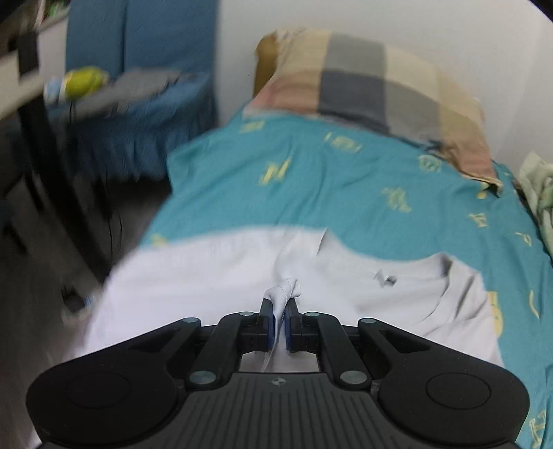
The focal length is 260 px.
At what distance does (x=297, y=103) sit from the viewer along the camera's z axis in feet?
1.686

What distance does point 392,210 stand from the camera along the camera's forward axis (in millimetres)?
315

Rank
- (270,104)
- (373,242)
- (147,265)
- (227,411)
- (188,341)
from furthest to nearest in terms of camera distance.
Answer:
(270,104) → (373,242) → (147,265) → (188,341) → (227,411)

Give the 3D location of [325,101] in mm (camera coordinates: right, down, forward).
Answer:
(103, -307, 504)

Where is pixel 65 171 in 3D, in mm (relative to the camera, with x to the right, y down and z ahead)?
(-631, -204, 543)

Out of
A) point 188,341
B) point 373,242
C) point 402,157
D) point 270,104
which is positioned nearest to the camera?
point 188,341

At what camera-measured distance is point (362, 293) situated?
0.215 meters

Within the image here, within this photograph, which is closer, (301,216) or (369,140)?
(301,216)

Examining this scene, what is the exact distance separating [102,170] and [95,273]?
11.46 inches

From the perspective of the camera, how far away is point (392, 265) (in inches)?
9.79

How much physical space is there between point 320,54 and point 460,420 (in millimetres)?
711

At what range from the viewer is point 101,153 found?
21.62 inches

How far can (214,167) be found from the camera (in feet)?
1.106

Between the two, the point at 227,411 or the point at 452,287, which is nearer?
the point at 227,411

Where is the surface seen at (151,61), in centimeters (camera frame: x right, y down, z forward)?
(-45.9, -64.6, 67.7)

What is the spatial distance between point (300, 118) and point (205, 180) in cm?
27.0

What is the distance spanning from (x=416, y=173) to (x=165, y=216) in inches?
15.62

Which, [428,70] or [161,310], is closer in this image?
[161,310]

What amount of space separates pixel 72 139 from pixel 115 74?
402mm

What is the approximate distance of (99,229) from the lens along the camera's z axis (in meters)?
0.703

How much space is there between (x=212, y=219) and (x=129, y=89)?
1.898ft

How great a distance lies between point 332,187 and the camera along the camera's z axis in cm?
32.8

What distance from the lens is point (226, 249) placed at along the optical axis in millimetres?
232
